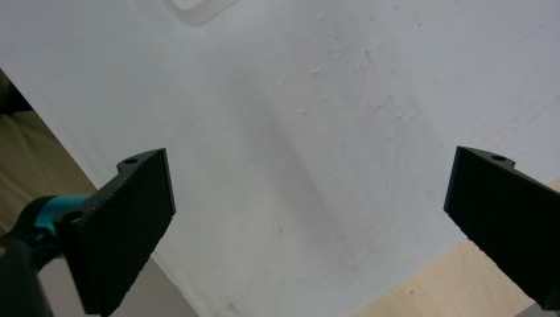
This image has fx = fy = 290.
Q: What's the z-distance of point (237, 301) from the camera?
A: 24.0 centimeters
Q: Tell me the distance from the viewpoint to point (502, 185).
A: 7.4 centimeters
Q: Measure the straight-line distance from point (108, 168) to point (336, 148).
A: 17.9 centimeters
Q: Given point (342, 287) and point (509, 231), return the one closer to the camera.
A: point (509, 231)
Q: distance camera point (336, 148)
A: 23.4 centimeters
